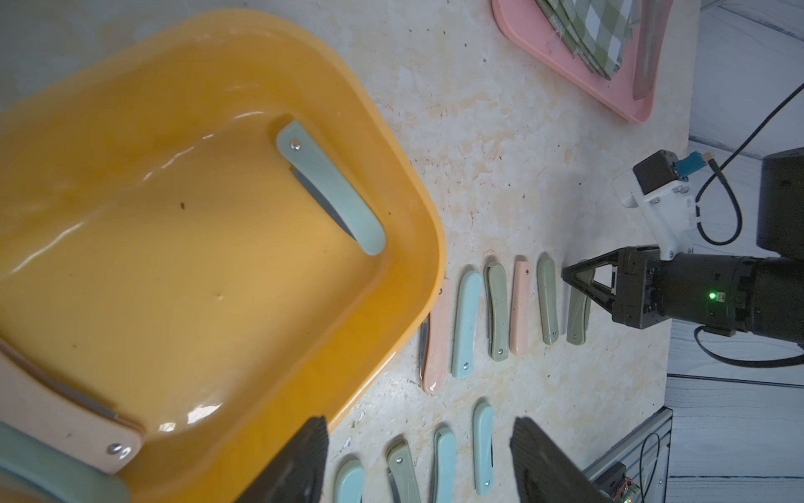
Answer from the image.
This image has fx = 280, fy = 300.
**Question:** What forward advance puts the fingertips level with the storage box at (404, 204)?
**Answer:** Roughly 11.6 cm.

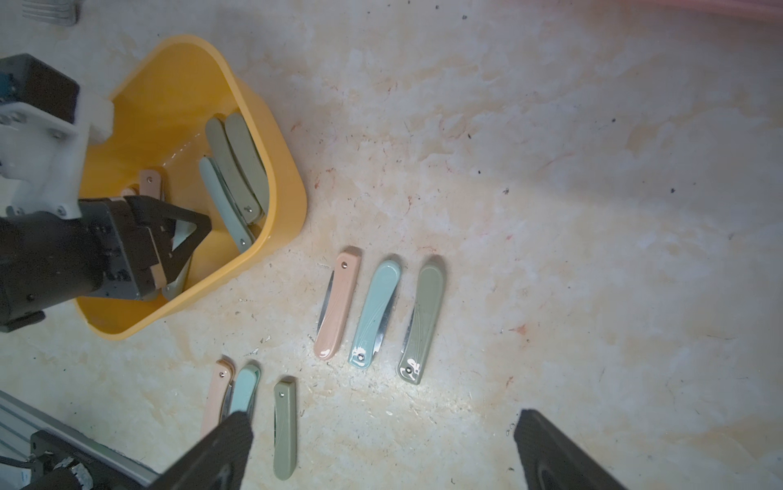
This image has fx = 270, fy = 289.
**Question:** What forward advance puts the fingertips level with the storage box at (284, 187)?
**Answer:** Roughly 14.2 cm.

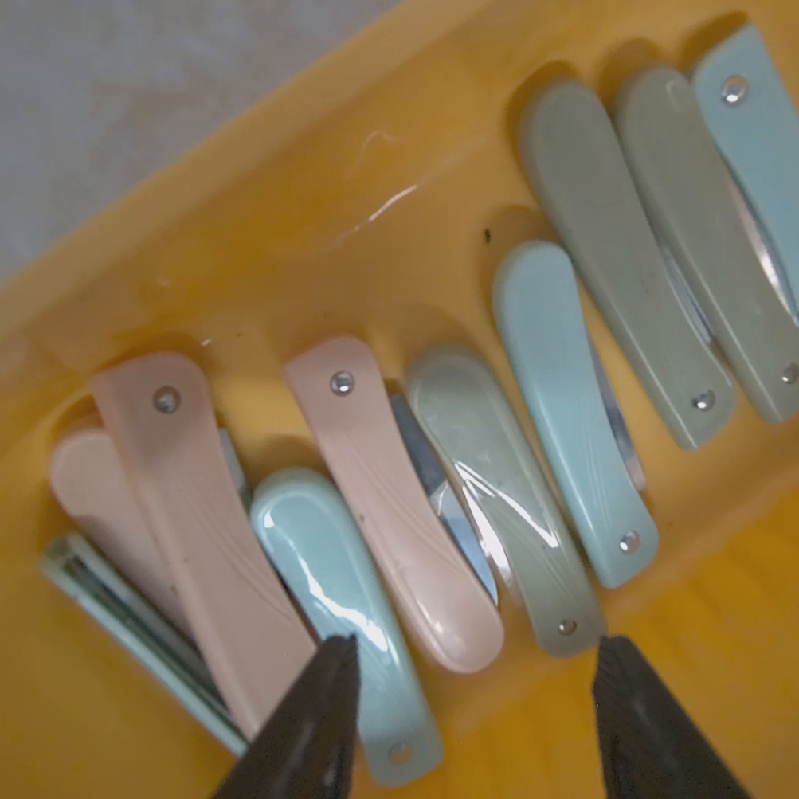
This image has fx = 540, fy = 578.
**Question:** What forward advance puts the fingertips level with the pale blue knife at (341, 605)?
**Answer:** Roughly 3.0 cm.

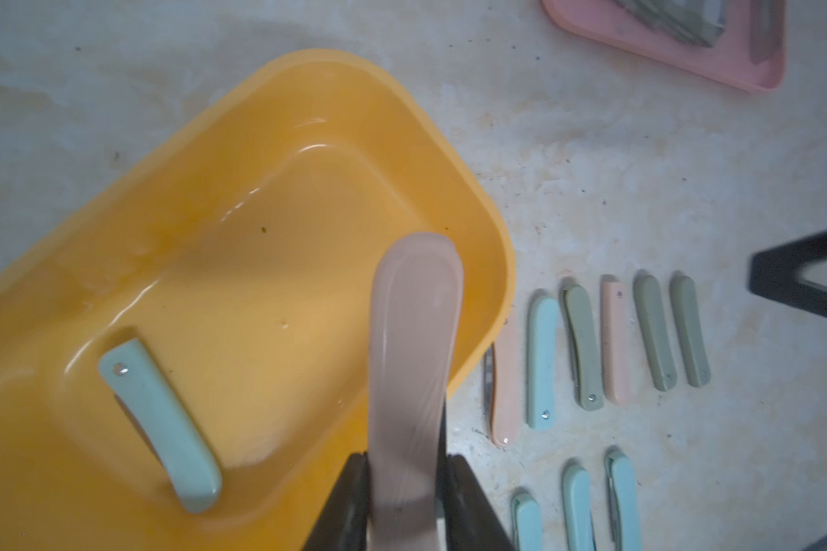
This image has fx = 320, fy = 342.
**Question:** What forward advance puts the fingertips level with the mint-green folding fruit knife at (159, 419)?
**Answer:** Roughly 5.8 cm.

